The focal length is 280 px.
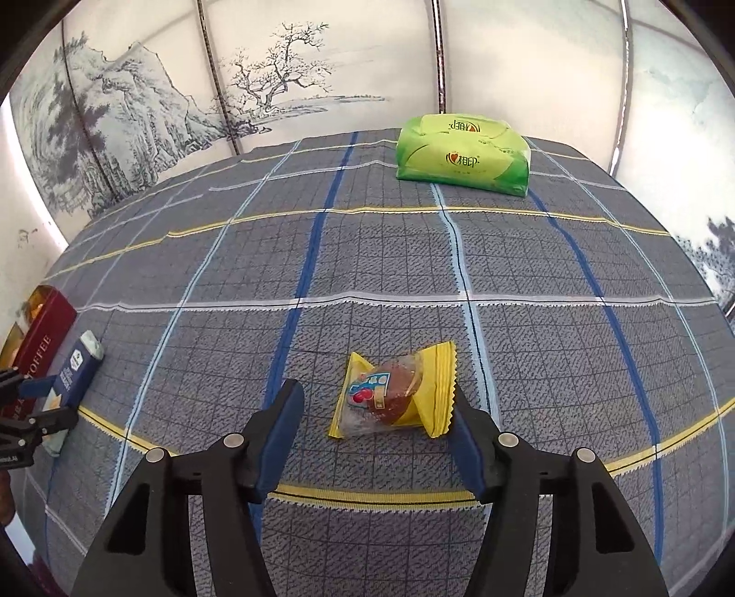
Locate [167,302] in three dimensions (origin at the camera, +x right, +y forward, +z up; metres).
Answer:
(-0.166, 0.191, 0.007)

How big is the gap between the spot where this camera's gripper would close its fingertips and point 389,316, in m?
0.046

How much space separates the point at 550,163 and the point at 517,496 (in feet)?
1.404

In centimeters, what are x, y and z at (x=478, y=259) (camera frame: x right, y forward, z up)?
(7.5, 18.2, 3.6)

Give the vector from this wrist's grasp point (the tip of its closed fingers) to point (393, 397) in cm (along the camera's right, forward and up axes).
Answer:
(0.8, -2.5, 0.4)

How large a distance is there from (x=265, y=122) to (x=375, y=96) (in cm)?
26.0

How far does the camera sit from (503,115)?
1.477ft

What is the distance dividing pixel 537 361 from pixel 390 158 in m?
0.298

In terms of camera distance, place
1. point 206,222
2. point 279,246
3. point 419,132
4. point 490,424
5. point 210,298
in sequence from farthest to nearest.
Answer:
point 206,222
point 419,132
point 279,246
point 210,298
point 490,424

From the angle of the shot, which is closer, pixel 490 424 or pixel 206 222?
pixel 490 424

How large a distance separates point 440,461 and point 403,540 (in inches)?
1.51

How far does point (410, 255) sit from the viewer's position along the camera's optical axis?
19.1 cm

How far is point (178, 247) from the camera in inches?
9.72

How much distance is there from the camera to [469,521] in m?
0.086

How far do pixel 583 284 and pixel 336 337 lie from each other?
6.83 inches

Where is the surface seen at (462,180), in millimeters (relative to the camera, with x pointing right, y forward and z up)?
(91, 243, 128)

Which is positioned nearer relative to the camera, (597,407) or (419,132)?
(597,407)

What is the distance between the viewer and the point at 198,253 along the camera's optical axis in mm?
231

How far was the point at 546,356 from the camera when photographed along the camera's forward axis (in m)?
0.130

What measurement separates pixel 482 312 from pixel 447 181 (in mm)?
162

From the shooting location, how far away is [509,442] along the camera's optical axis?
0.070 meters

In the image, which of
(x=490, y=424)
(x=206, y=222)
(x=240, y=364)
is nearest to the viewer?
(x=490, y=424)

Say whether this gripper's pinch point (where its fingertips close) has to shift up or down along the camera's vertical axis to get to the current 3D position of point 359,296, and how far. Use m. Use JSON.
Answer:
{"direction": "up", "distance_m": 0.046}

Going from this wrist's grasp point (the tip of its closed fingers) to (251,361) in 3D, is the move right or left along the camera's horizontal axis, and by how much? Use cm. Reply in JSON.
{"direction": "left", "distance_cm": 6.7}

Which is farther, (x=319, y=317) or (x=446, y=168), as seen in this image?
(x=446, y=168)

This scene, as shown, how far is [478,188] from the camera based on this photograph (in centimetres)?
24.6

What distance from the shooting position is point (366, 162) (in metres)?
0.315
